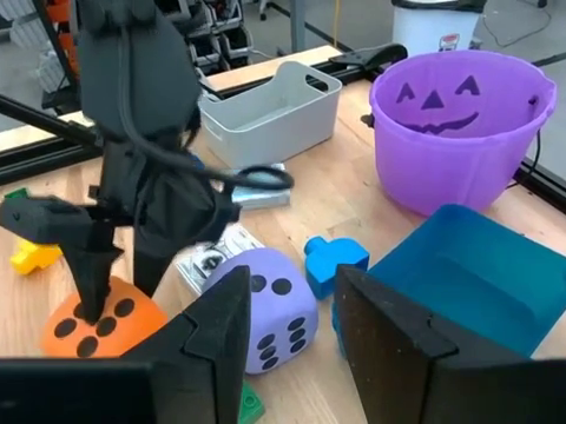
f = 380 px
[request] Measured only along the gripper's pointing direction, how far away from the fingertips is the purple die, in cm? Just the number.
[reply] 16.1
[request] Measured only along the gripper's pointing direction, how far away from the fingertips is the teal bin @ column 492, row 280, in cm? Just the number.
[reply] 23.6
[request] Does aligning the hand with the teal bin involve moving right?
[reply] yep
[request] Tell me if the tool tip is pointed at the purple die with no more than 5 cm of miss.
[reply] nope
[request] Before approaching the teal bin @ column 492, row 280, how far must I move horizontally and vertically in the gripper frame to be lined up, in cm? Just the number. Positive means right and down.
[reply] (22.8, 14.0)
